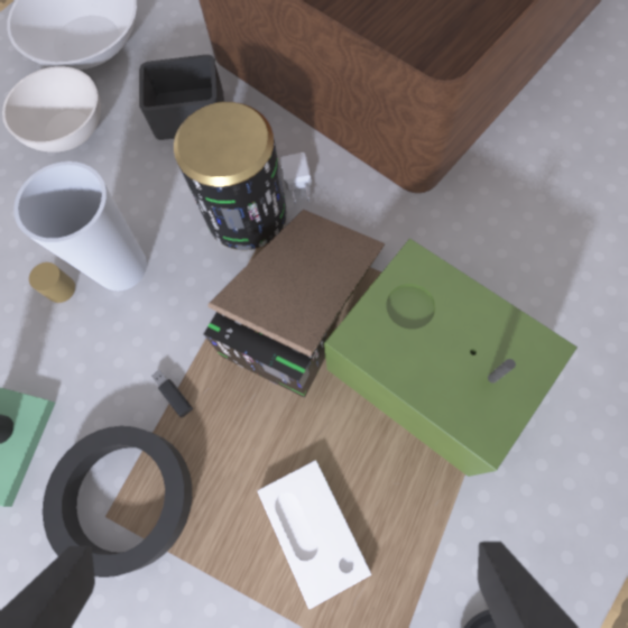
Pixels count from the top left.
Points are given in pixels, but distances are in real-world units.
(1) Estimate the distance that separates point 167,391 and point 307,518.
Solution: Roughly 148 mm.
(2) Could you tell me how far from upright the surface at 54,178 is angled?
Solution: Roughly 5 degrees.
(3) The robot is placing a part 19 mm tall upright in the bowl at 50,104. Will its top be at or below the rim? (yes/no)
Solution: Yes.
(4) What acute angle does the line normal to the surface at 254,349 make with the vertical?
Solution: Roughly 0 degrees.
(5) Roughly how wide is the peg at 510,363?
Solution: Roughly 6 mm.
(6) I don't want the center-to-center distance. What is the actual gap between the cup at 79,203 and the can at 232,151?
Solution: Roughly 53 mm.
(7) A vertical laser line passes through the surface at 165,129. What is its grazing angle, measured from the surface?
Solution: Roughly 0 degrees.
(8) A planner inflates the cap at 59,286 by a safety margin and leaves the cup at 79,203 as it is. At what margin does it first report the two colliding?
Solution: Roughly 17 mm.
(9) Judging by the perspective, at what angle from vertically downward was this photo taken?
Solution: Roughly 20 degrees.
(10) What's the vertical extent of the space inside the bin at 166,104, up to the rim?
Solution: Roughly 38 mm.
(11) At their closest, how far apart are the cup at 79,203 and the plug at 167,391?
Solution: Roughly 84 mm.
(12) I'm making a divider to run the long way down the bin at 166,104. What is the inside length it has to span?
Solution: Roughly 64 mm.
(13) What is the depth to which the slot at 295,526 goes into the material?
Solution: Roughly 5 mm.
